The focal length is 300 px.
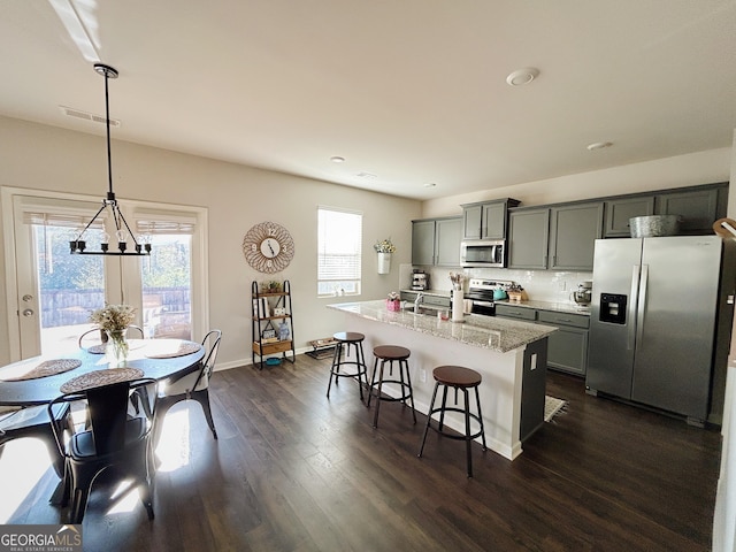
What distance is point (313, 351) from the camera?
4801mm

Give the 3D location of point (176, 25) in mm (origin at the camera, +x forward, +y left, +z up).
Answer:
(1638, 1050, 1371)

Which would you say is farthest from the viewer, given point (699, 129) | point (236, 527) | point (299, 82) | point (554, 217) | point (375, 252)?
point (375, 252)

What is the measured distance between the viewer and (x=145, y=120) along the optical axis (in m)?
2.79

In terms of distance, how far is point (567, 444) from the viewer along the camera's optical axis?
248 cm

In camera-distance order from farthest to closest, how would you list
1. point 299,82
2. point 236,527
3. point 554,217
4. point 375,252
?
point 375,252 > point 554,217 > point 299,82 > point 236,527

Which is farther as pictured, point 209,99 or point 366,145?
point 366,145

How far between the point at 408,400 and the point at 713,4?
11.0ft

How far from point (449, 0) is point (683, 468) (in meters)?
3.45

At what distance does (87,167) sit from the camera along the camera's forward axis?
10.3 feet

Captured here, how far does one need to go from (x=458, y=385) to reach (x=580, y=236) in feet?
10.4

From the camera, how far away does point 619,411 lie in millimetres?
3072

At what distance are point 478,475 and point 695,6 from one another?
9.51 ft

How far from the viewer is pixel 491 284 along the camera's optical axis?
514 cm

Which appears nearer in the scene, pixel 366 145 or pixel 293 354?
pixel 366 145

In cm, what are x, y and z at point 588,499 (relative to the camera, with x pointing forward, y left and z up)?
(191, -141, -143)

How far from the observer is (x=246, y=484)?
2008 mm

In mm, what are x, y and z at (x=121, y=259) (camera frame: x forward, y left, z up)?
(3352, 2768, 187)

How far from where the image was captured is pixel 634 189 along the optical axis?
12.5 feet

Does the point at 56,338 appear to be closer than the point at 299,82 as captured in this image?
No

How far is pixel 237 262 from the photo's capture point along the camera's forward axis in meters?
4.14

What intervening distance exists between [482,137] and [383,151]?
3.53 ft

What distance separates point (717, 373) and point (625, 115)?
97.8 inches
